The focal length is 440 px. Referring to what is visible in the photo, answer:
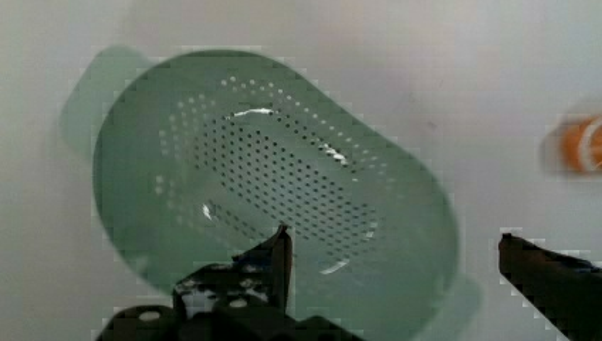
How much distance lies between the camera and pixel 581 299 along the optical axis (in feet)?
0.400

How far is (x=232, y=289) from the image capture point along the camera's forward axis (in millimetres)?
110

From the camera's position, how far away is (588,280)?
0.394 ft

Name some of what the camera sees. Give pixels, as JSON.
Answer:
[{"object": "empty strainer", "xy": [277, 185]}]

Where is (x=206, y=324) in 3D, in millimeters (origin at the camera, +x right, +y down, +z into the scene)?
(-23, 37, 102)

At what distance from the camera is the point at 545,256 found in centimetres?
14.2

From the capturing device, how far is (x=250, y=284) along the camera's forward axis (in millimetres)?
113

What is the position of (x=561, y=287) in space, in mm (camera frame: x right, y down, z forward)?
(76, 37, 132)

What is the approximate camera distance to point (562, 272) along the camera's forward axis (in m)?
0.131

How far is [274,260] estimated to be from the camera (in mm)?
129

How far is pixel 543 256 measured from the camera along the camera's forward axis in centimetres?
14.3
